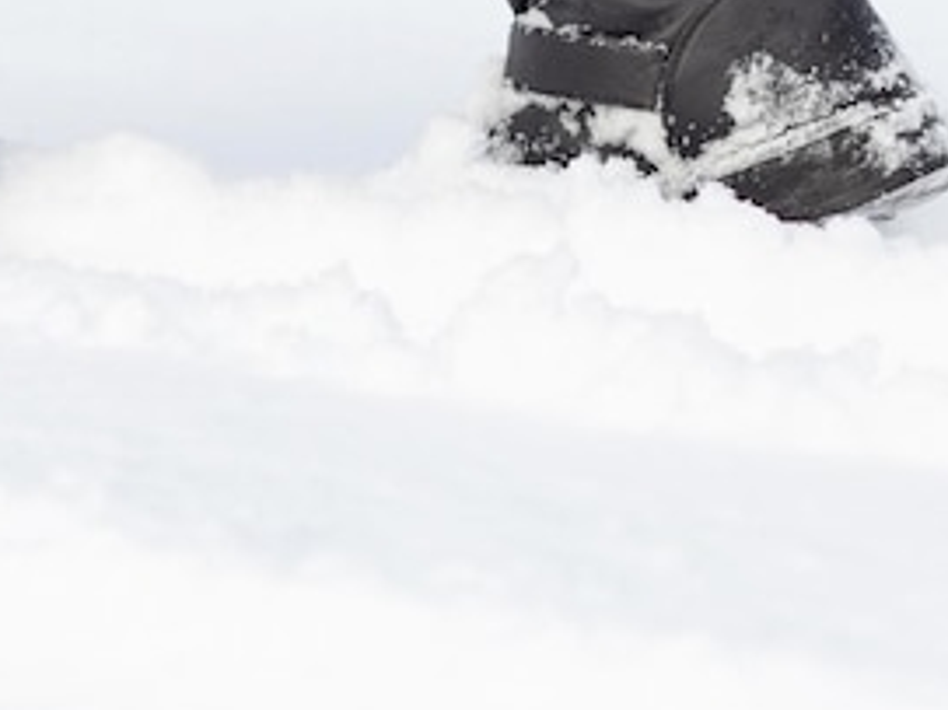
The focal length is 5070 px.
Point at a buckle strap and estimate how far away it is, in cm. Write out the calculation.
Location: (585, 64)
Opposite edges: (508, 54), (659, 78)
Size in pixels = sqrt((659 - 508)^2 + (78 - 54)^2) = 153 px
True size ≈ 6.4 cm
Depth = focal length * true size / size in pixels = 5070 * 6.4 / 153 = 212.1 cm
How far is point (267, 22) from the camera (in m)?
2.58
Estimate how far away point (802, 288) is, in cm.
198.1
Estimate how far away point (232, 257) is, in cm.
208.6
